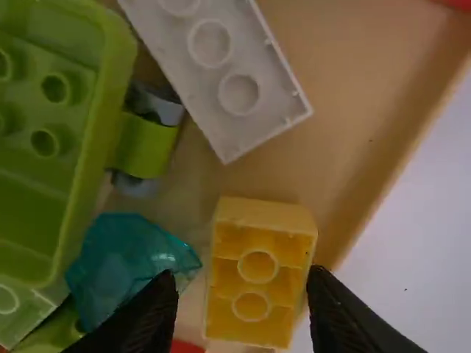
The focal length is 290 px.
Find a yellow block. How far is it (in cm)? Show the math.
Pixel: (258, 287)
Opposite edges: (209, 266), (306, 280)
Size in pixels = √((306 - 209)² + (280 - 266)²) = 98 px
True size ≈ 3.1 cm
Depth = focal length × true size / size in pixels = 290 × 3.1 / 98 = 9.2 cm
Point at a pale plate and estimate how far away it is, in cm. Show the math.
Pixel: (220, 66)
Opposite edges: (171, 84), (266, 25)
Size in pixels = √((266 - 171)² + (84 - 25)²) = 112 px
True size ≈ 3.2 cm
Depth = focal length × true size / size in pixels = 290 × 3.2 / 112 = 8.3 cm
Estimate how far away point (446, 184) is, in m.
0.107
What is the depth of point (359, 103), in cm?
9.6
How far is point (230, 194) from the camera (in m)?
0.109
